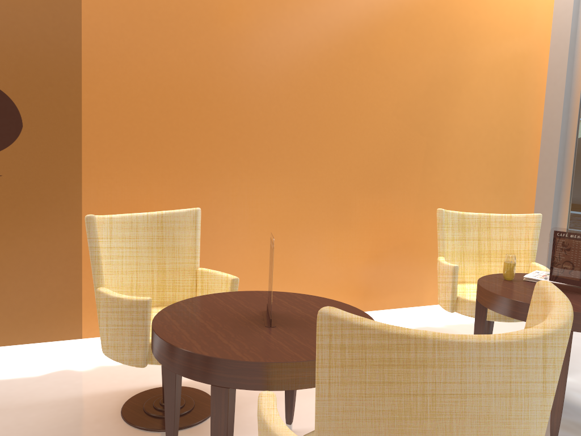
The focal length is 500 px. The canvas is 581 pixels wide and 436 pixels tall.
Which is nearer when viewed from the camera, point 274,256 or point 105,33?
point 105,33

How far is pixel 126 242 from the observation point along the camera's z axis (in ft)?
8.88

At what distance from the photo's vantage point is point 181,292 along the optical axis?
2872 mm

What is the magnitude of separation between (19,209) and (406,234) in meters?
2.89

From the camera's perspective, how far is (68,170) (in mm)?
3127

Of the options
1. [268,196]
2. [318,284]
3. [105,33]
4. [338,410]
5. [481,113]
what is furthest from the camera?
[481,113]

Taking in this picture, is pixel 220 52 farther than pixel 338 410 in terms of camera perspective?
Yes

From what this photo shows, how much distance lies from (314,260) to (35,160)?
205 centimetres

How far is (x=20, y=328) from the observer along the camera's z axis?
312cm

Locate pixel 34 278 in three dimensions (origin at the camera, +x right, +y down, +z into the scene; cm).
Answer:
(-159, 37, 312)

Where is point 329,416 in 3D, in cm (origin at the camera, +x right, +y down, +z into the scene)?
(8, 40, 101)

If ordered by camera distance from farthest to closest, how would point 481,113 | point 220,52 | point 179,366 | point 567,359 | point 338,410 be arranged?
point 481,113, point 220,52, point 567,359, point 179,366, point 338,410

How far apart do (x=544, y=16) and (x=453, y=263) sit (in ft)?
8.54

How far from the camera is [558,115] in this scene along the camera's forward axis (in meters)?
4.59

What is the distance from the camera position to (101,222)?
250cm

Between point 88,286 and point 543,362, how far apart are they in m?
2.89

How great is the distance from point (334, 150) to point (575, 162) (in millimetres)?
2325

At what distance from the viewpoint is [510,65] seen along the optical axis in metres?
4.50

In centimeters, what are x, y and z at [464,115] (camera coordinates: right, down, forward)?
(150, -89, 435)

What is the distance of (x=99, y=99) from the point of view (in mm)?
3150

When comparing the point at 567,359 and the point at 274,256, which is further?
the point at 274,256

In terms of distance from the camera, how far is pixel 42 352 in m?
3.27

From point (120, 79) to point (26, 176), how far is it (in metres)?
0.83
